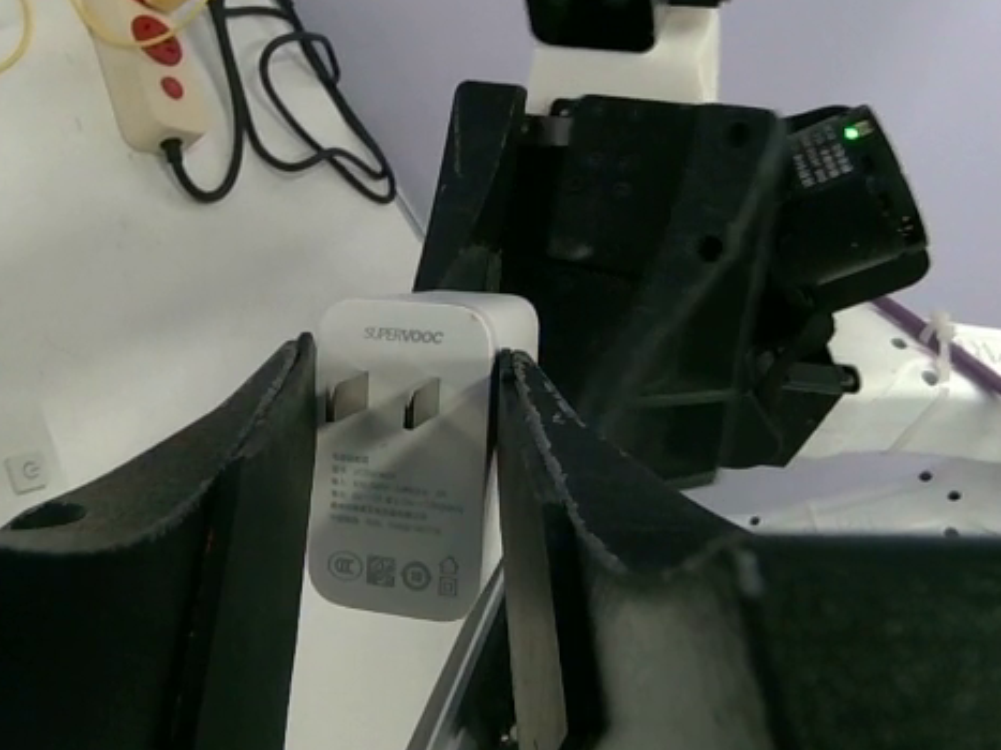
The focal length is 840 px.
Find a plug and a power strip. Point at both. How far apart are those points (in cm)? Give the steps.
Plug: at (408, 365), depth ≈ 14.4 cm
Power strip: at (155, 86), depth ≈ 50.8 cm
Offset across the image ≈ 21.1 cm
Depth offset = 50.8 − 14.4 = 36.4 cm
Total distance = √(offset across the image² + depth offset²) = √(21.1² + 36.4²) = 42.1 cm
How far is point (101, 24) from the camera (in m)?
0.519
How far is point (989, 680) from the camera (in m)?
0.030
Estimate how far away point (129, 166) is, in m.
0.500
